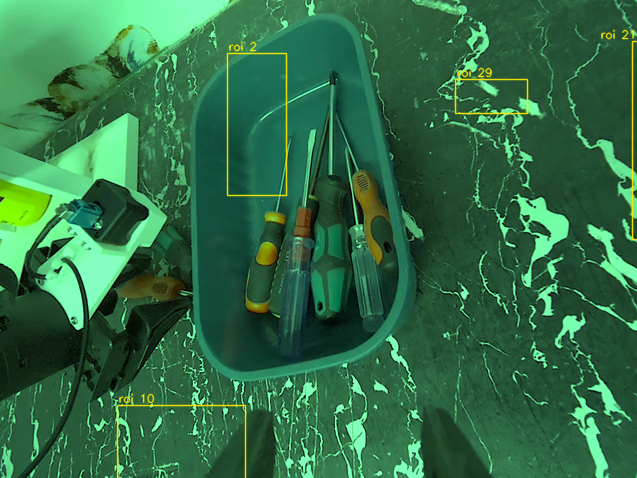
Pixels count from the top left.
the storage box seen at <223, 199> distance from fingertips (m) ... 0.277
